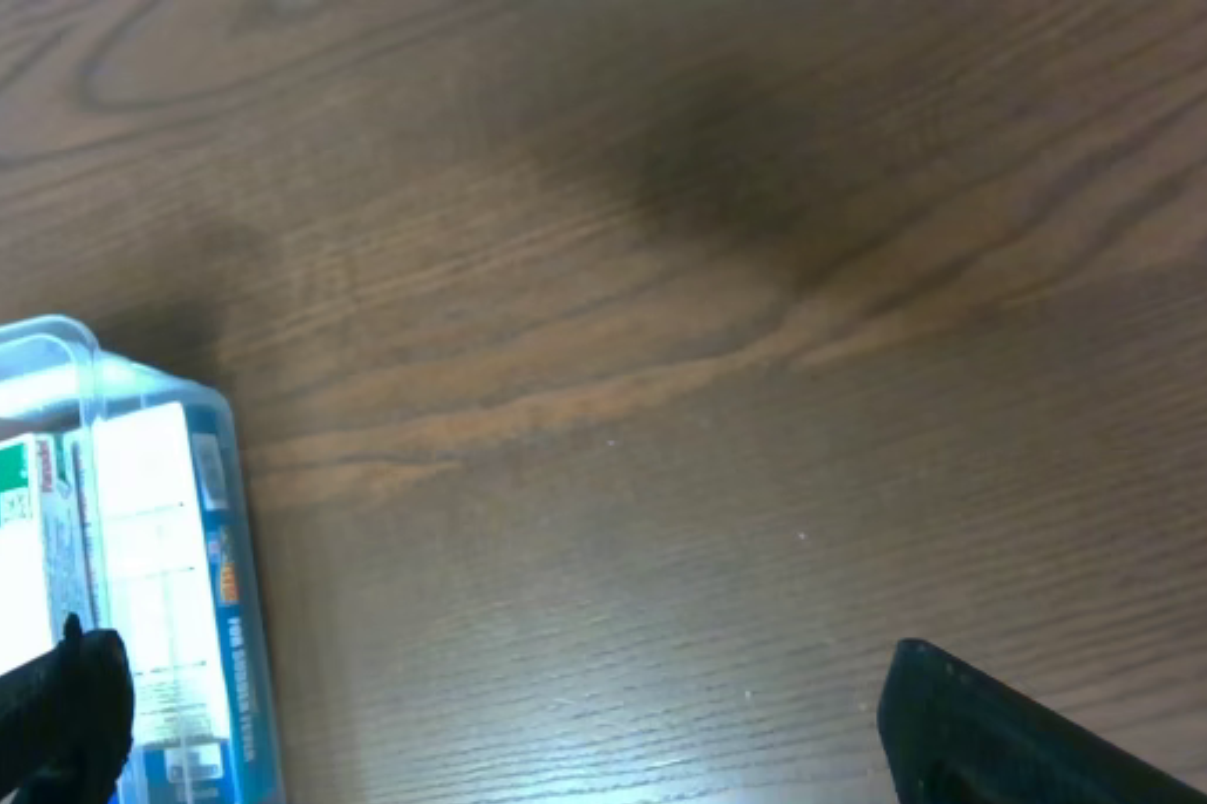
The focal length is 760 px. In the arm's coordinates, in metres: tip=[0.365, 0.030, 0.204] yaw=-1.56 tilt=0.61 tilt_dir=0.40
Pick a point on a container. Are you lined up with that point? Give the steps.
Container: pixel (19, 378)
Going straight down, the gripper lands at: (644, 576)
Error right in the picture ~ -0.236 m
Error up in the picture ~ 0.075 m
Picture right, in the arm's axes = (cos(yaw), sin(yaw)) = (cos(-1.56), sin(-1.56)) = (0.011, -1.000)
Picture up, in the arm's axes = (-sin(yaw), cos(yaw)) = (1.000, 0.011)
Move = error right * picture right + error up * picture up = -0.236 * (0.011, -1.000) + 0.075 * (1.000, 0.011) = (0.072, 0.237) m
Goal = tip + move = (0.365, 0.030) + (0.072, 0.237) = (0.437, 0.267) m
Distance to move = sqrt(0.072**2 + 0.237**2) = 0.248 m
Lined up (within 0.02 m)? 0.248 >= 0.02, so no
